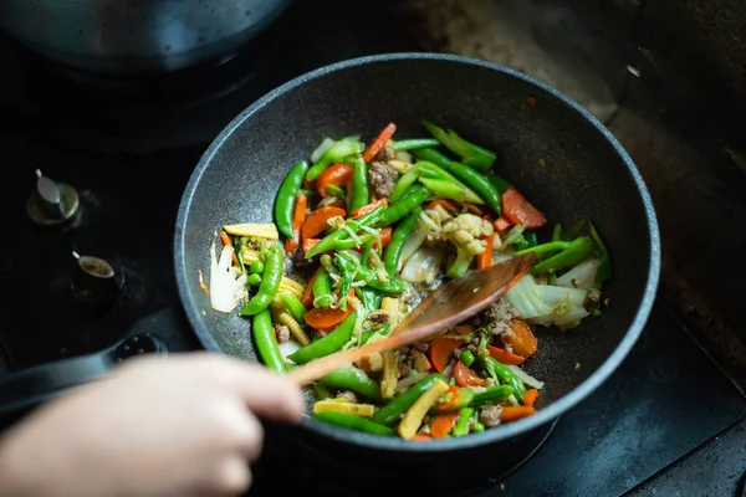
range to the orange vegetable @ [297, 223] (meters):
0.731
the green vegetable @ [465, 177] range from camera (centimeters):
74.1
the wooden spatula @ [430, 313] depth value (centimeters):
66.5
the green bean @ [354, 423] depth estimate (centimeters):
63.6
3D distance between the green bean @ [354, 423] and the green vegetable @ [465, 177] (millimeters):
190
